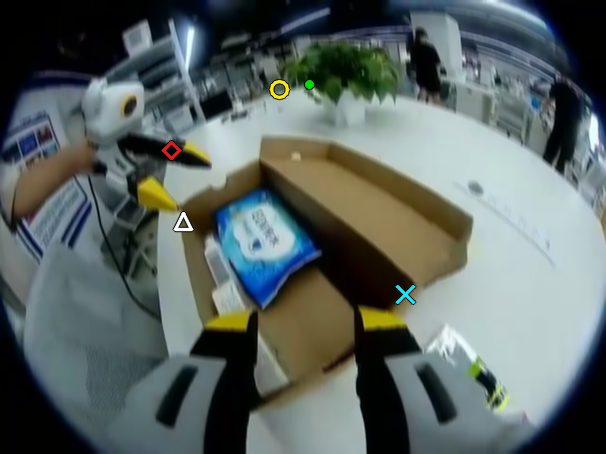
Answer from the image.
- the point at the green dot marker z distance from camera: 19 inches
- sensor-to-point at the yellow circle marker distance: 202 inches
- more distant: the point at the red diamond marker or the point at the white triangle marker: the point at the white triangle marker
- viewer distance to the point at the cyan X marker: 5 inches
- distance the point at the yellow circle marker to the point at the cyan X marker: 260 inches
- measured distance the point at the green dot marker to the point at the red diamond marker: 19 inches
